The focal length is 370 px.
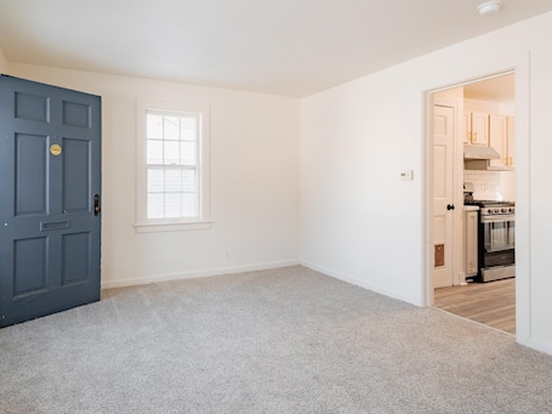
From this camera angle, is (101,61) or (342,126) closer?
(101,61)

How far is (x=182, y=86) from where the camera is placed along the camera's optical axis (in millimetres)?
4458

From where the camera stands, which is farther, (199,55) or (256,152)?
(256,152)

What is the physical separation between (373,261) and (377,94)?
1889 millimetres

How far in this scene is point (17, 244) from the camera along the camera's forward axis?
9.82 feet

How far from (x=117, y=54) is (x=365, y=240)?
336 centimetres

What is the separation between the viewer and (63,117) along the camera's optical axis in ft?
10.7

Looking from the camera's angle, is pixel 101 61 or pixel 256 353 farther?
pixel 101 61

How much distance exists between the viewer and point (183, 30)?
2862 mm

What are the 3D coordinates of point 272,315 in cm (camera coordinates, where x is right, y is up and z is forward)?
(-5, -99, 344)

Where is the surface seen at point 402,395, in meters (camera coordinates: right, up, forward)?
(0.70, -1.06, 2.24)

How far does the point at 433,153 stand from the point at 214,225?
2761 mm

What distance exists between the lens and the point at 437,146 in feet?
14.7

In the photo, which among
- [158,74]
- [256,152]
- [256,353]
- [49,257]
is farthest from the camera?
[256,152]

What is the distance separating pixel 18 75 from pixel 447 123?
15.9 feet

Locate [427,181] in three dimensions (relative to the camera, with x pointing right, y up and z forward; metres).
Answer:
(1.46, 0.26, 3.75)

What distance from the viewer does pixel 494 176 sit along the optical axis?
6111 millimetres

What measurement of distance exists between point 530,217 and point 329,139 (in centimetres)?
249

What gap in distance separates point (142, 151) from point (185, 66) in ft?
3.78

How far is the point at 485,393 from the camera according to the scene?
2.30m

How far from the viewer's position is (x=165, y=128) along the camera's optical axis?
4.44m

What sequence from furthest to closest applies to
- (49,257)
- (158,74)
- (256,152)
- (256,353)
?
1. (256,152)
2. (158,74)
3. (49,257)
4. (256,353)

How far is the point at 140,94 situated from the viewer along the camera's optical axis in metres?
4.18
